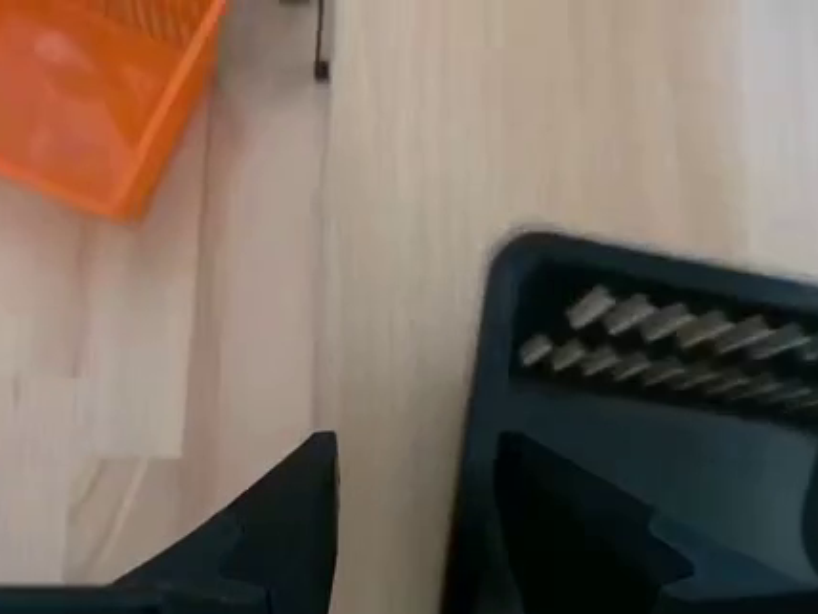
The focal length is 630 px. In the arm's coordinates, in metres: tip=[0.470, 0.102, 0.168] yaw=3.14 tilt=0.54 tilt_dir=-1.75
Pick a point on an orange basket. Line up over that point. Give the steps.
Orange basket: at (50, 87)
Spot straight below the gripper: (400, 452)
Gap right in the picture ≈ -0.144 m
Gap up in the picture ≈ 0.171 m
Picture right, in the arm's axes = (cos(yaw), sin(yaw)) = (cos(3.14), sin(3.14)) = (-1.000, 0.002)
Picture up, in the arm's axes = (-sin(yaw), cos(yaw)) = (-0.002, -1.000)
Move = gap right × picture right + gap up × picture up = -0.144 × (-1.000, 0.002) + 0.171 × (-0.002, -1.000) = (0.144, -0.171) m
Goal = tip + move = (0.470, 0.102) + (0.144, -0.171) = (0.614, -0.069) m
Distance to move = √(0.144² + (-0.171)²) = 0.224 m
Lined up before moving (within 0.02 m)? 0.224 ≥ 0.02, so no
